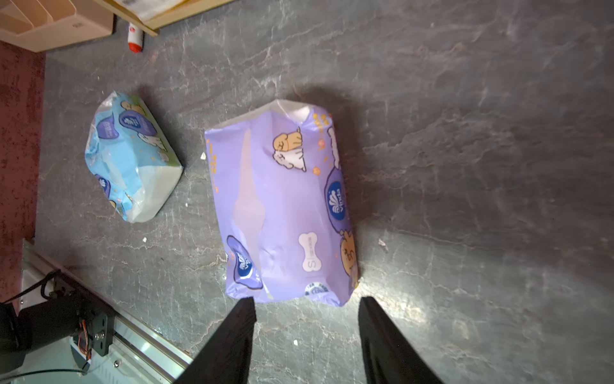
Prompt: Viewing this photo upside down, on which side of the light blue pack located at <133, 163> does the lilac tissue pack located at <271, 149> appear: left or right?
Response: left

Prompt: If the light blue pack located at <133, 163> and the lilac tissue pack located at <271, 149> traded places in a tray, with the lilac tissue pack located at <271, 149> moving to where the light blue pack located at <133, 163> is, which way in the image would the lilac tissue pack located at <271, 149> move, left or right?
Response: left

